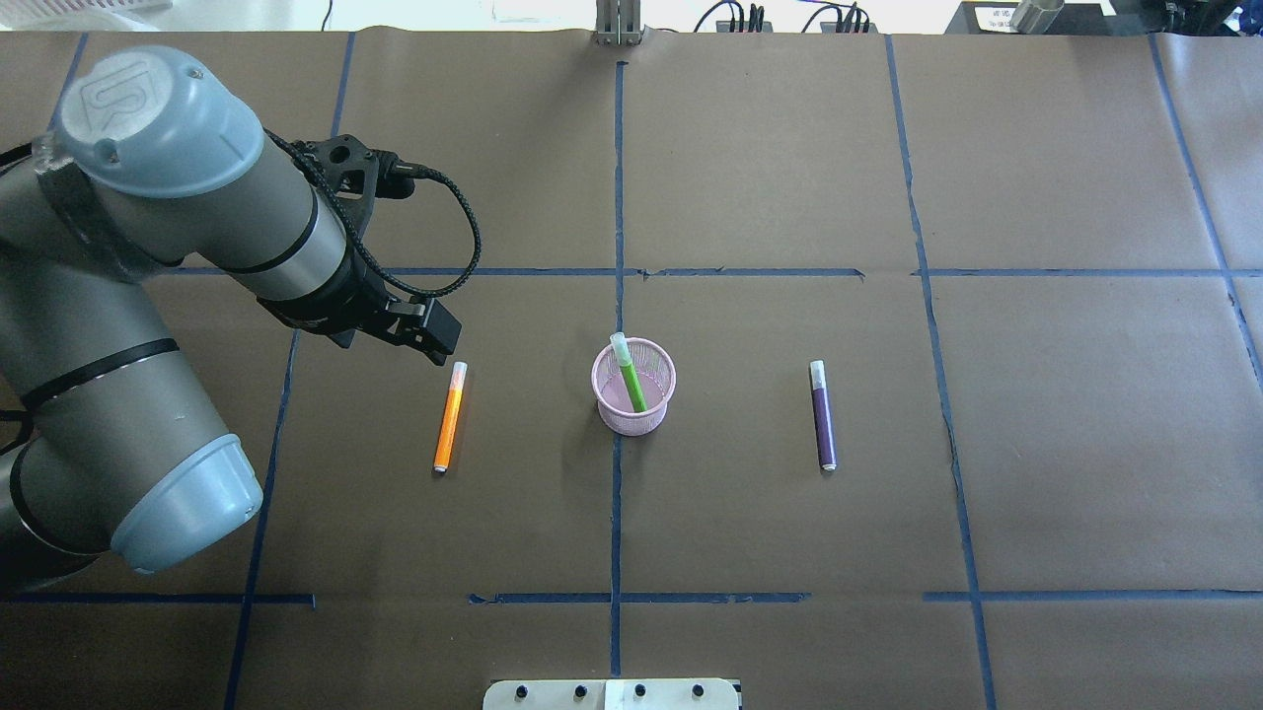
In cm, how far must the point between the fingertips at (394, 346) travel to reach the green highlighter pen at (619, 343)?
24.0
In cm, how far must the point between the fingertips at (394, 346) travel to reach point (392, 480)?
23.8
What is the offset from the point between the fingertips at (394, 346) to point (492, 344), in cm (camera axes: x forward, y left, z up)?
23.6, -4.1, 0.5
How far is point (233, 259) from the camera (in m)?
0.40
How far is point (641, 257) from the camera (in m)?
0.91
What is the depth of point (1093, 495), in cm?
79.8
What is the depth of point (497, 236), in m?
0.92
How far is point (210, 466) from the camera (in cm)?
37.2
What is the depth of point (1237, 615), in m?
0.76
